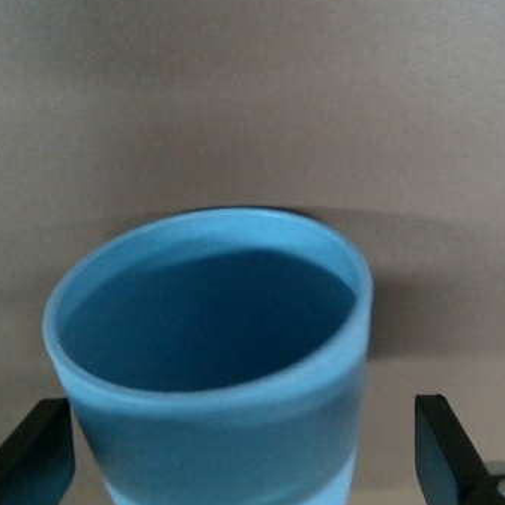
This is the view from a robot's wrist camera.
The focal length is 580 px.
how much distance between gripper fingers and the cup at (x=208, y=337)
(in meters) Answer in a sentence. Measured at the fingertips, my distance to the cup at (x=208, y=337) is 0.030 m.
